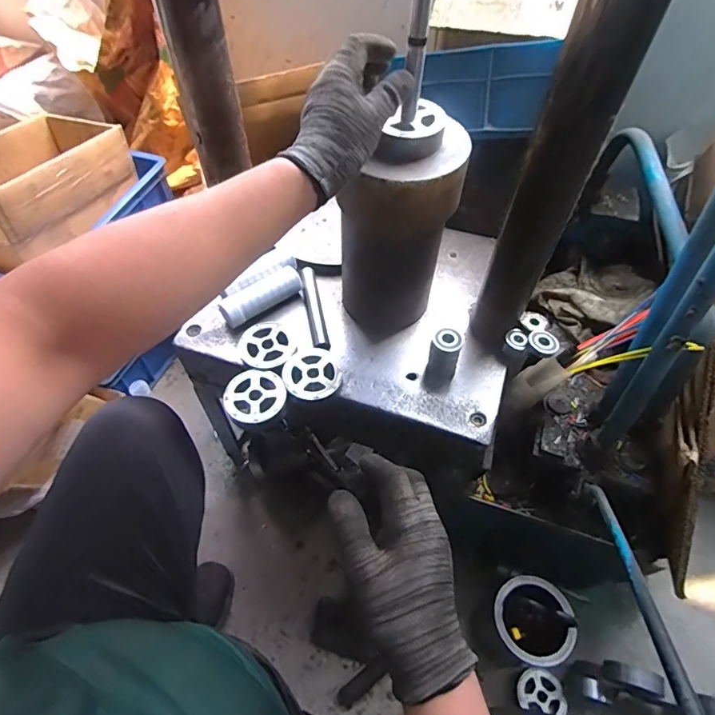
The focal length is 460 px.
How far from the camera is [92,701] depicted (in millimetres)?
284

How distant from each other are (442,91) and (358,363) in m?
0.456

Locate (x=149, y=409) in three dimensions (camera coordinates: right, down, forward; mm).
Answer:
(-264, 66, 572)

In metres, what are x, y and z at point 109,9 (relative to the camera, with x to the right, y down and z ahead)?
(-0.507, -0.711, 0.922)

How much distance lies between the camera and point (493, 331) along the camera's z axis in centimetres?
64.4

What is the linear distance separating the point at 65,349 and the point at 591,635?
0.963 meters

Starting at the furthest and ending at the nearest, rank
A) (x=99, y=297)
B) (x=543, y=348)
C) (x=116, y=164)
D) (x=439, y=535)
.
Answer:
(x=116, y=164) → (x=543, y=348) → (x=439, y=535) → (x=99, y=297)

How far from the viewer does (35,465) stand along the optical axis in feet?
2.614

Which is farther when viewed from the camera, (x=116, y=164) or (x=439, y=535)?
(x=116, y=164)

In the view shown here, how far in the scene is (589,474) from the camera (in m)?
0.644

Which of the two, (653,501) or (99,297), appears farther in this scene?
(653,501)

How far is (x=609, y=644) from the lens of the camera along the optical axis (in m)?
0.808

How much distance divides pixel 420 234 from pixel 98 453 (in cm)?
46.9

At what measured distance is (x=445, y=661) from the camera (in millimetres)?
310

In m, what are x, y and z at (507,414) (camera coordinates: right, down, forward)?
(0.227, 0.087, 0.701)

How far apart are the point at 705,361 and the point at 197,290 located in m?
0.604

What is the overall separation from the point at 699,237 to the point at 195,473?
0.631m

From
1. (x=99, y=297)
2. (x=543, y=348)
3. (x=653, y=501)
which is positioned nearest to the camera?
(x=99, y=297)

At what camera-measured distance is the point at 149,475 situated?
55.4 centimetres

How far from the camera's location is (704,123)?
2.878 ft

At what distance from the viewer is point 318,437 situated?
3.029 feet

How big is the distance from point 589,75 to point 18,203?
2.755 ft
